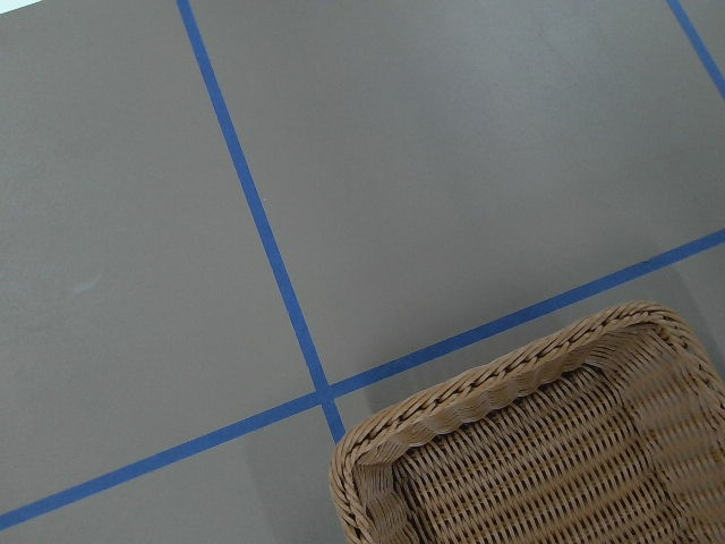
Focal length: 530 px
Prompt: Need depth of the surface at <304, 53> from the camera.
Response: Roughly 448 millimetres.

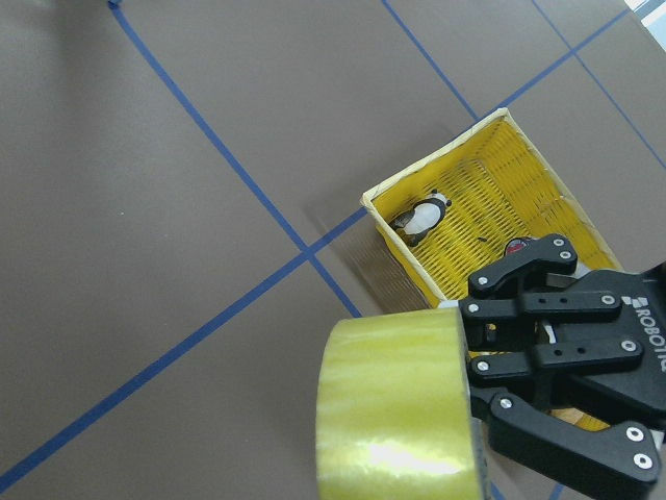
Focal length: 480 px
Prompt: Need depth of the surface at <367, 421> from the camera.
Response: Roughly 162 millimetres.

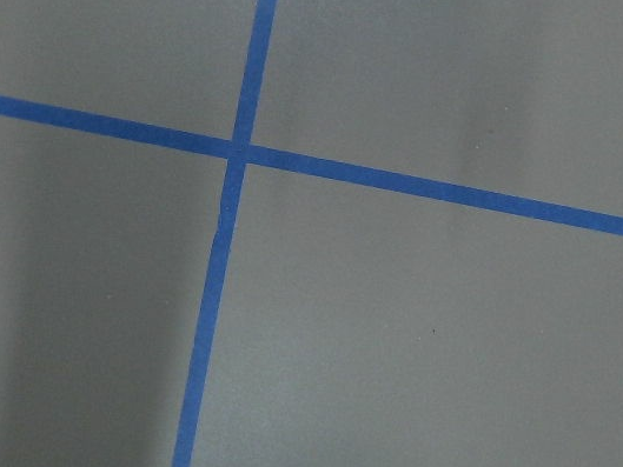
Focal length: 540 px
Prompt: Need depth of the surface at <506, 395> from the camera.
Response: Roughly 312 millimetres.

